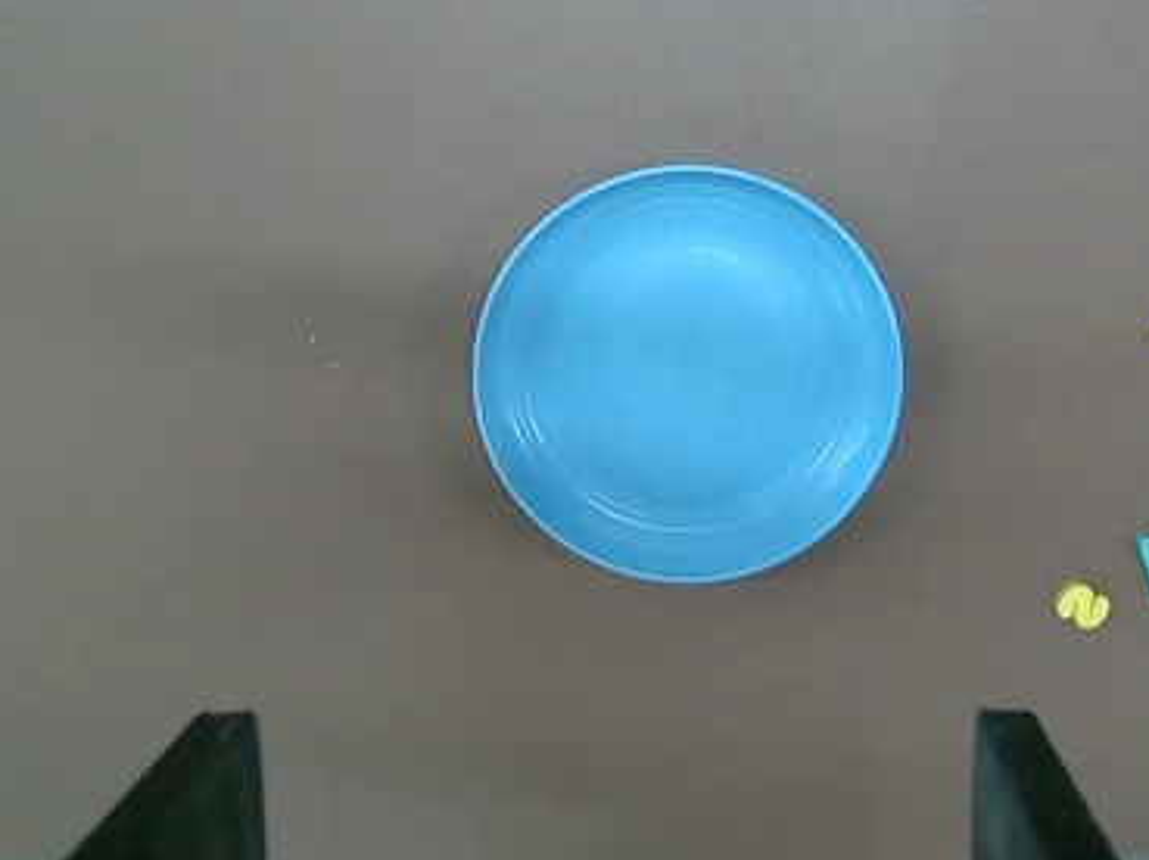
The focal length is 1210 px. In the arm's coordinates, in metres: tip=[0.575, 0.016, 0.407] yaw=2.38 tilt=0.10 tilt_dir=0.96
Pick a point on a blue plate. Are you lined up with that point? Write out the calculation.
Blue plate: pixel (692, 344)
Going straight down, the gripper lands at: (662, 251)
Gap right in the image ≈ 0.012 m
Gap up in the image ≈ -0.045 m
Image right, in the arm's axes = (cos(yaw), sin(yaw)) = (cos(2.38), sin(2.38)) = (-0.724, 0.690)
Image up, in the arm's axes = (-sin(yaw), cos(yaw)) = (-0.690, -0.724)
Move = gap right × image right + gap up × image up = 0.012 × (-0.724, 0.690) + (-0.045) × (-0.690, -0.724) = (0.022, 0.041) m
Goal = tip + move = (0.575, 0.016) + (0.022, 0.041) = (0.597, 0.057) m
Length of the move = √(0.022² + 0.041²) = 0.047 m
Lined up (within 0.02 m)? 0.047 ≥ 0.02, so no
